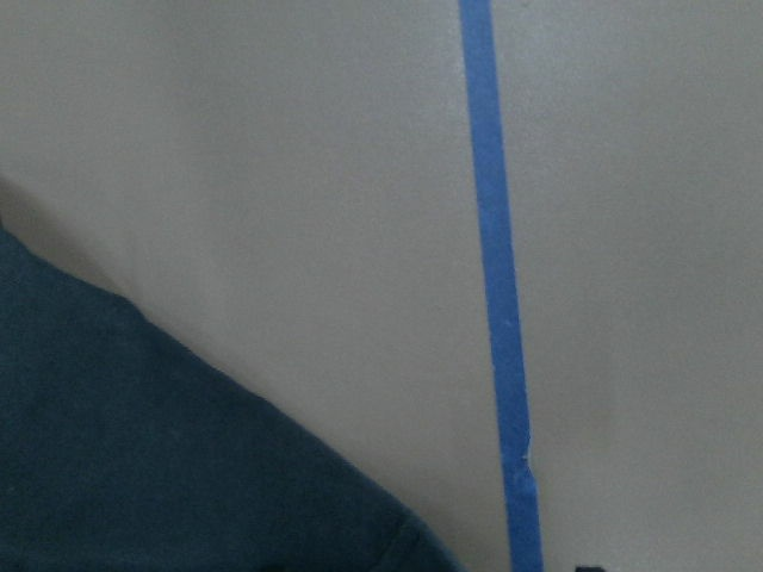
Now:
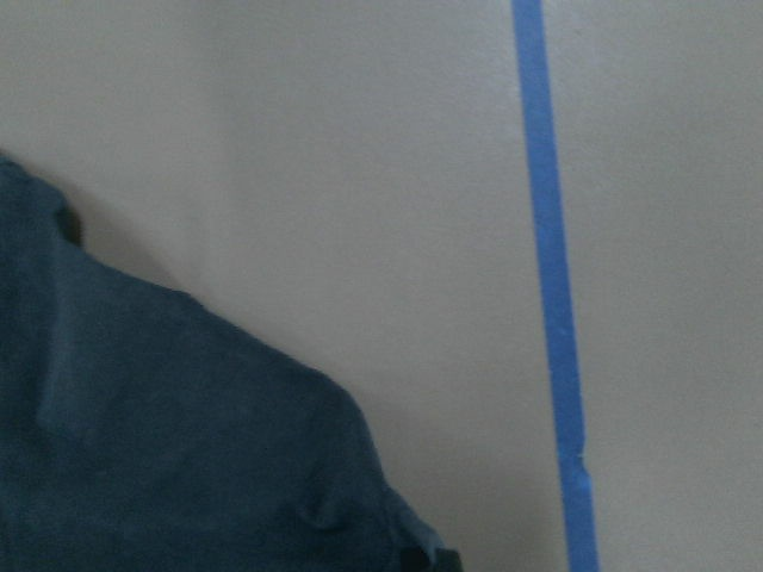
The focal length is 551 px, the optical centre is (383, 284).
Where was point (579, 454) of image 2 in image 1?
[524, 455]
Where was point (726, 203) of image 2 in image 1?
[679, 187]
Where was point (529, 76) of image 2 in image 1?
[474, 51]
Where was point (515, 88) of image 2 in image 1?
[459, 64]
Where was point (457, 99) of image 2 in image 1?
[398, 74]
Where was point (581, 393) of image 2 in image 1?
[526, 390]
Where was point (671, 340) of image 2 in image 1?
[621, 332]
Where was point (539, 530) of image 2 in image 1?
[480, 539]
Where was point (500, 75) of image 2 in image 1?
[443, 50]
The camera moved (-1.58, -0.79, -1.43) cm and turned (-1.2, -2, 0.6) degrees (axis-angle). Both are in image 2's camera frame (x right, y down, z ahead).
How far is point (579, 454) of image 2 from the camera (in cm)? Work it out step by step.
In image 1: (524, 455)
Lens distortion: small
Without the rotation = (524, 455) rotated by (1.2, 2, -0.6) degrees = (545, 442)
Disparity in x = 545 − 579 = -34 px
Pixels from centre = 545 − 383 = 162 px
Depth = (focal length × move right − pixels from centre × move ahead) / disparity = (551 × (-1.58) − 162 × (-1.43)) / (-34) = (-870.58 − (-231.66)) / (-34) = -638.92 / (-34) = 18.8 cm
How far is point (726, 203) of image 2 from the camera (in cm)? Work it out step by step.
In image 1: (679, 187)
Lens distortion: small
Without the rotation = (679, 187) rotated by (1.2, 2, -0.6) degrees = (704, 170)
Disparity in y = 170 − 203 = -33 px
Pixels from centre = 170 − 284 = -114 px
Depth = (focal length × move down − pixels from centre × move ahead) / disparity = (551 × (-0.79) − (-114) × (-1.43)) / (-33) = (-435.29 − 163.02) / (-33) = -598.31 / (-33) = 18.1 cm
